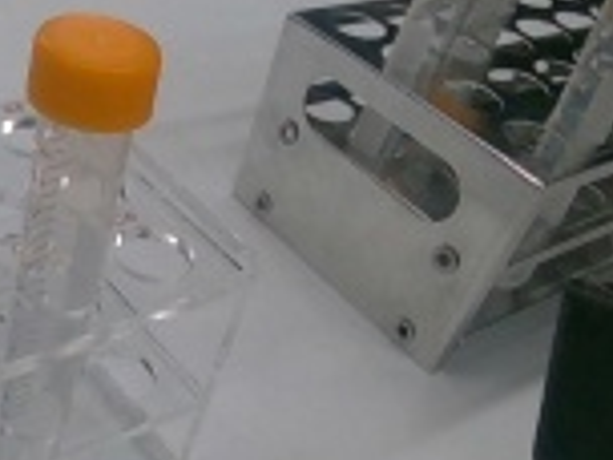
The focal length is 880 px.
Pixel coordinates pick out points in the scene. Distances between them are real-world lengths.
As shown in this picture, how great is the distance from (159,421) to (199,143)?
153mm

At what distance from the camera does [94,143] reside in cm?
14.0

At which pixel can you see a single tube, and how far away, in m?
[66, 211], 0.149 m

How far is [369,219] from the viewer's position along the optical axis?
29.3cm

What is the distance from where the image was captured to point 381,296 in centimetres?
29.6

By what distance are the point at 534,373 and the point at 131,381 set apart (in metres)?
0.140

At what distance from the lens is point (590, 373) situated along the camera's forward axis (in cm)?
9.9

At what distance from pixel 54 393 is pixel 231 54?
0.282m

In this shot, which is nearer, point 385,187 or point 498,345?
point 385,187

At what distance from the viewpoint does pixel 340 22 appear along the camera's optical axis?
30.3 centimetres

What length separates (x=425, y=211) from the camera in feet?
0.929

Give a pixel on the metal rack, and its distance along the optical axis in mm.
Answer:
(373, 199), 289 mm

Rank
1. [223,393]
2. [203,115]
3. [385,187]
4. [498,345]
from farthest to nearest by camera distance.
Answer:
[203,115] → [498,345] → [385,187] → [223,393]

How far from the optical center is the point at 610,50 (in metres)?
0.266

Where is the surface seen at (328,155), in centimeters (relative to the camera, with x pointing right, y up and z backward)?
(0.6, 2.4, -29.9)

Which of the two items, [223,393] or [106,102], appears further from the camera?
[223,393]

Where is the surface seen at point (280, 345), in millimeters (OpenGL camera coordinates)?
(-9, -36, -279)

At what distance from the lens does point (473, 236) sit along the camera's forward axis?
0.876 feet
